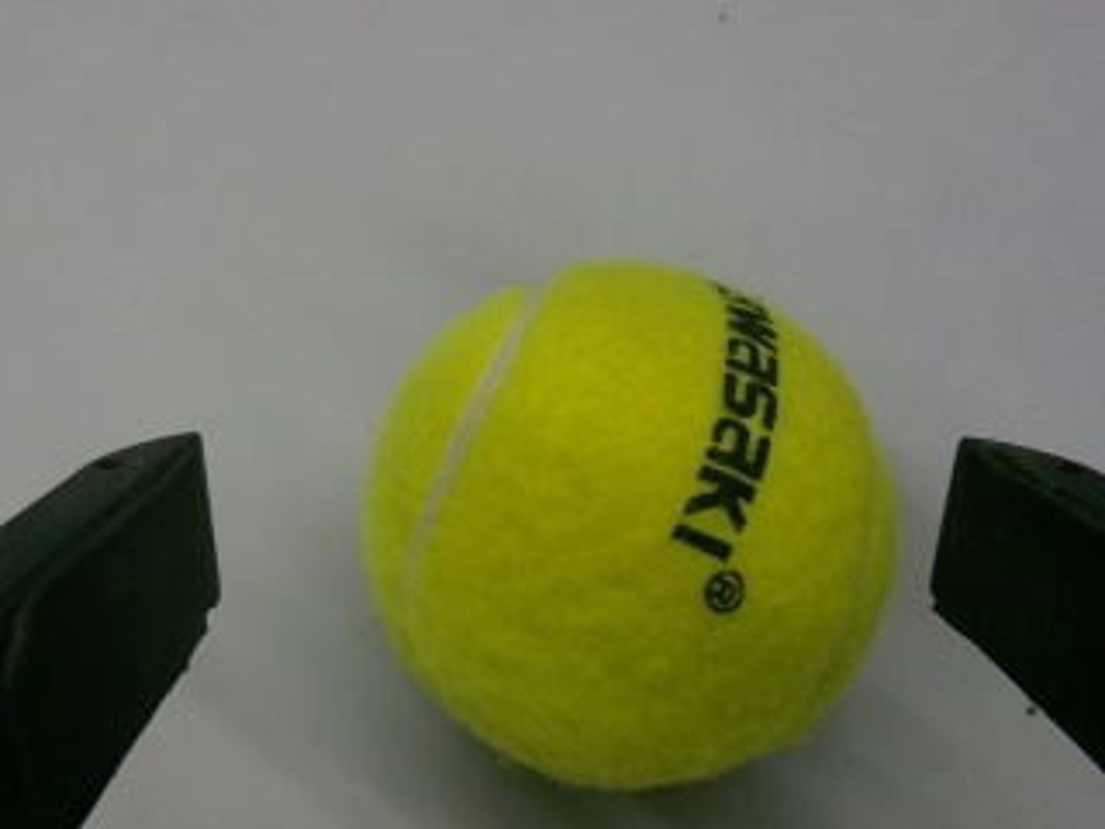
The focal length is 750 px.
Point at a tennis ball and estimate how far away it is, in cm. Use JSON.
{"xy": [633, 519], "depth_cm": 7.3}
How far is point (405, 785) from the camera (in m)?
0.118
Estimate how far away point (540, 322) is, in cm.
8.3
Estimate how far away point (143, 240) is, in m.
0.169
